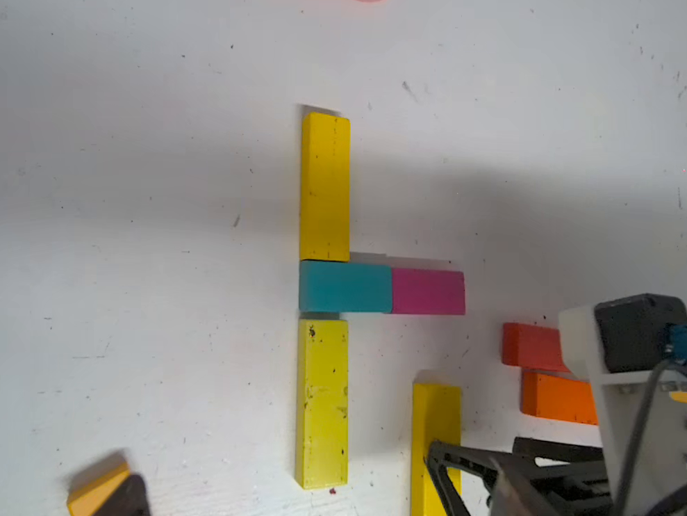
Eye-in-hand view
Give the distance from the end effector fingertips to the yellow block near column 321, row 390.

The gap is 18.5 cm.

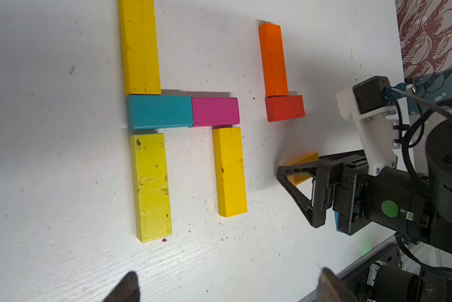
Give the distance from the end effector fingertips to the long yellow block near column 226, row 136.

The gap is 18.7 cm.

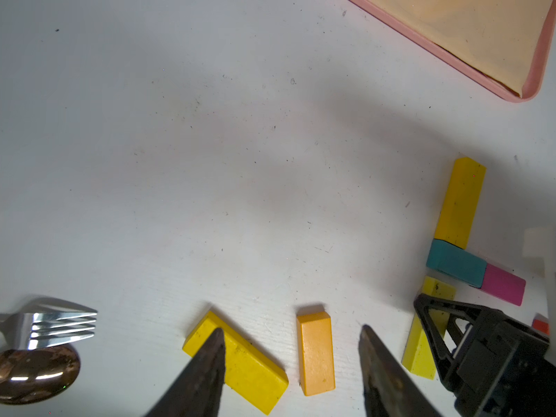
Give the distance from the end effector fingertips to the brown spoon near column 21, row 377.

The gap is 21.5 cm.

